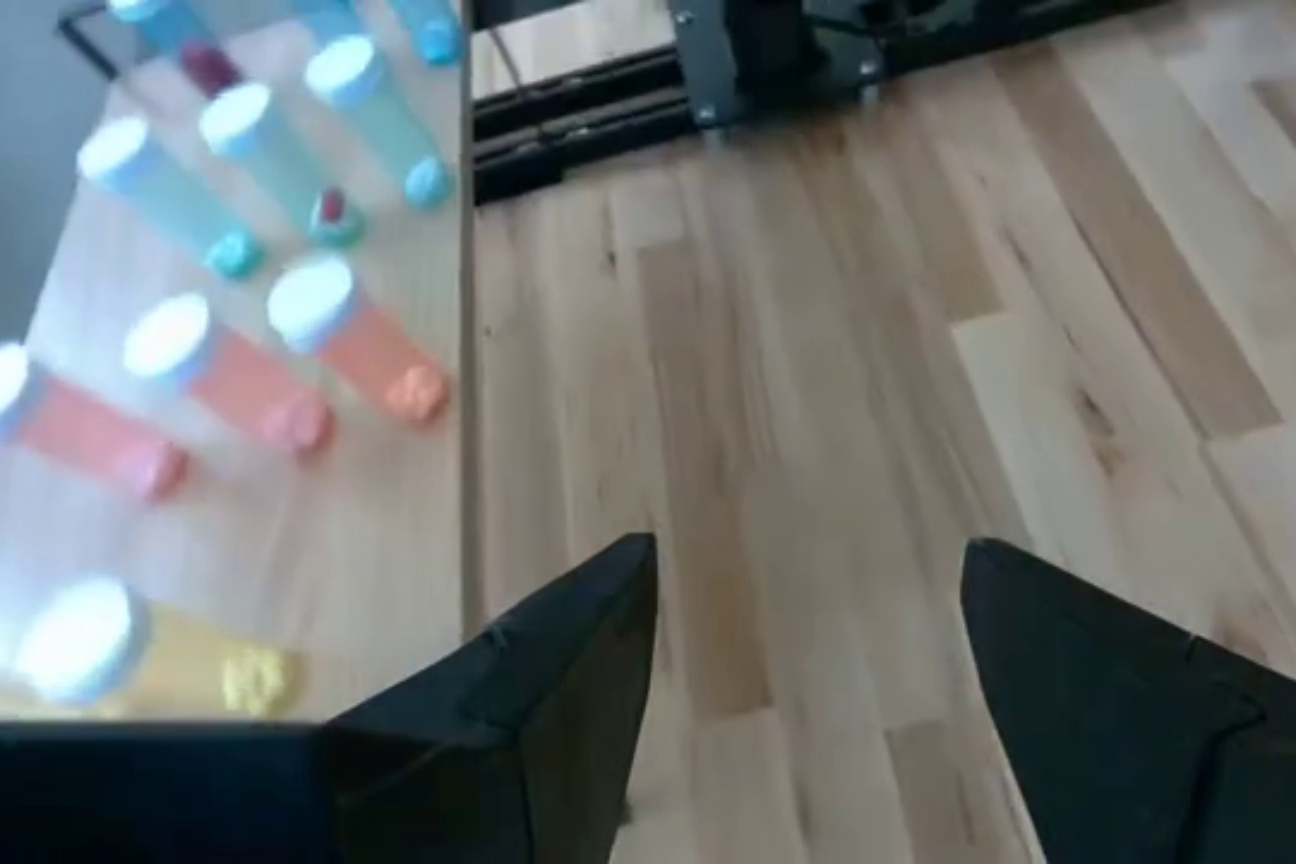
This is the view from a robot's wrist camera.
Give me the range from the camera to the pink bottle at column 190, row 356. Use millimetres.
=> 220 millimetres, roughly.
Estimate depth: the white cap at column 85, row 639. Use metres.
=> Somewhere near 0.181 metres.
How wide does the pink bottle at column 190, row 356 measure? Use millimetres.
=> 25 millimetres, roughly.
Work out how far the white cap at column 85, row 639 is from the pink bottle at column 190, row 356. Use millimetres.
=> Approximately 81 millimetres.
